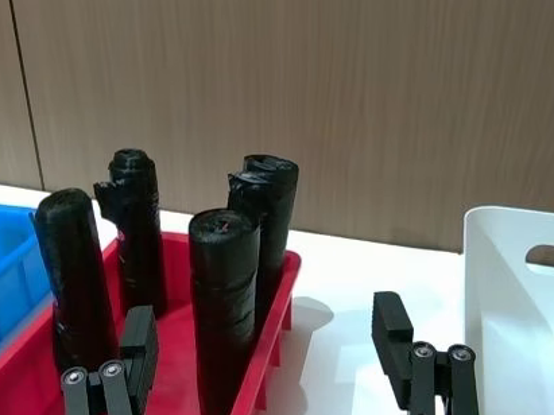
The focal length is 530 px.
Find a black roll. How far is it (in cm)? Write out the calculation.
Location: (64, 222)
Edges: (50, 284), (104, 275)
Span in the image = sqrt((104 - 50)^2 + (284 - 275)^2) = 55 px
Physical span: about 3.8 cm
Depth = focal length * physical span / span in the image = 530 * 3.8 / 55 = 36.6 cm
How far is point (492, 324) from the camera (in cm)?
48.1
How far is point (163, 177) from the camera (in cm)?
69.6
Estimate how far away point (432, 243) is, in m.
0.613
